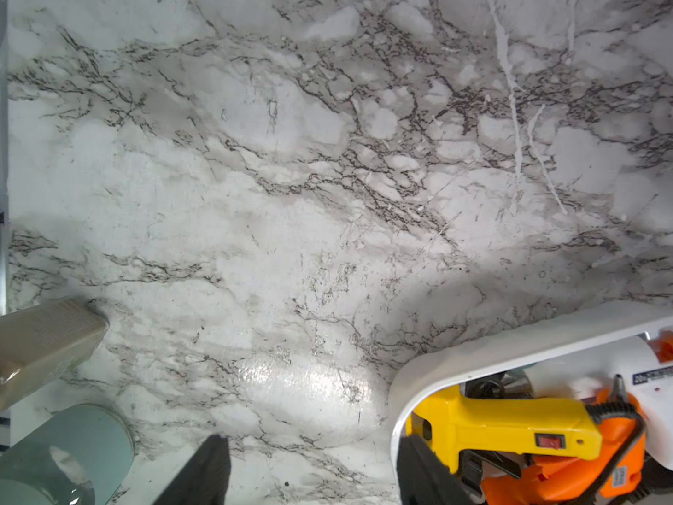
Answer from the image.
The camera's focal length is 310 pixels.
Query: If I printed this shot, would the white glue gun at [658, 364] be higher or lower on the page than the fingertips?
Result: higher
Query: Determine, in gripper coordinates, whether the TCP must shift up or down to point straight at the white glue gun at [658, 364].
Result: down
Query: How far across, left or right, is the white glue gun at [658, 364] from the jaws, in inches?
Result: 8.5 in right
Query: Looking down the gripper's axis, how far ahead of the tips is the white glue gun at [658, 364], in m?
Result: about 0.084 m
